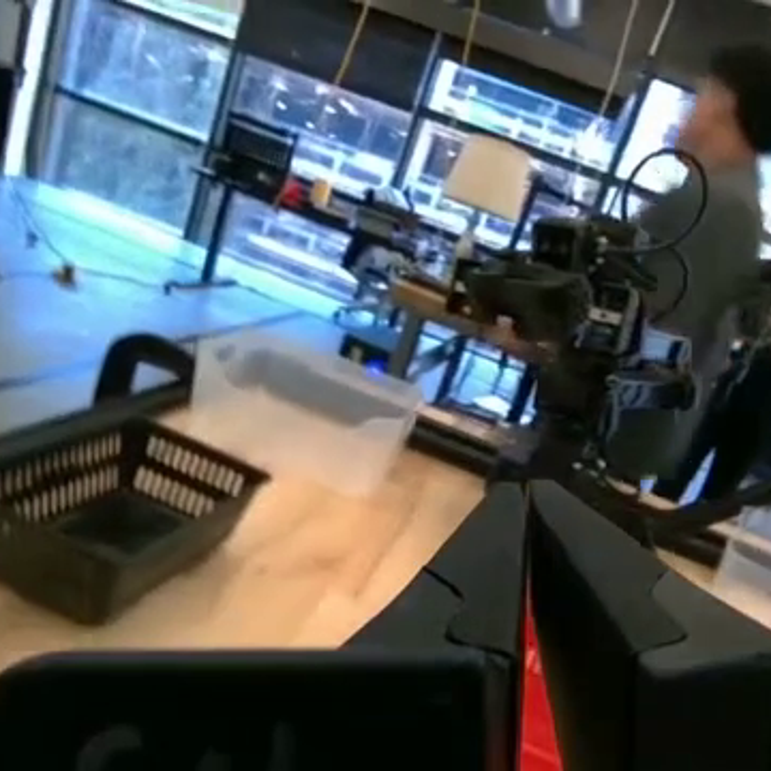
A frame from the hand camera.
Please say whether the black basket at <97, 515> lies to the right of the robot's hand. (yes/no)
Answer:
no
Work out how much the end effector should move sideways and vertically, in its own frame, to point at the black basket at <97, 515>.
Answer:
244 mm to the left, 171 mm down
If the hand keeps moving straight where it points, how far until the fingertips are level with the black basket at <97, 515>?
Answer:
294 mm
